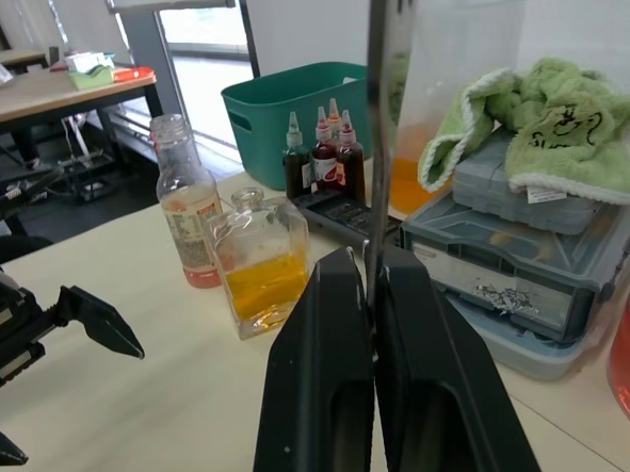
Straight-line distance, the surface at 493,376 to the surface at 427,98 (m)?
0.472 m.
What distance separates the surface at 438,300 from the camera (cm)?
7.1 cm.
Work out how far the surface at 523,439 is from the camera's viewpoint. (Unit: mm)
56 mm.
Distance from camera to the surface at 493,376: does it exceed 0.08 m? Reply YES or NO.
NO.
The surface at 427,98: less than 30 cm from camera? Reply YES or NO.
NO.
